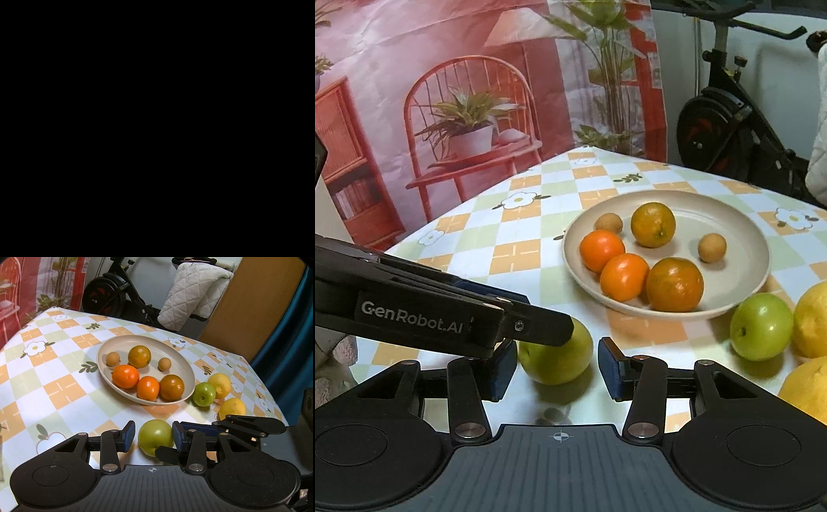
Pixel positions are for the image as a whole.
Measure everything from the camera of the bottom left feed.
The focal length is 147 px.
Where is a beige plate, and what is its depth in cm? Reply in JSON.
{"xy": [176, 355], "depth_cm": 33.6}
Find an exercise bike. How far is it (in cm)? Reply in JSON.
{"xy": [109, 296], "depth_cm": 97.1}
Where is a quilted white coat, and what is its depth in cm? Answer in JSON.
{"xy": [192, 292], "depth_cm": 65.6}
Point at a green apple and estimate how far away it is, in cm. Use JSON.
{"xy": [155, 436], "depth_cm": 15.2}
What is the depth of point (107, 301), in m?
1.01
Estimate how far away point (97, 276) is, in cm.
104.8
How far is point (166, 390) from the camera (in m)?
0.23
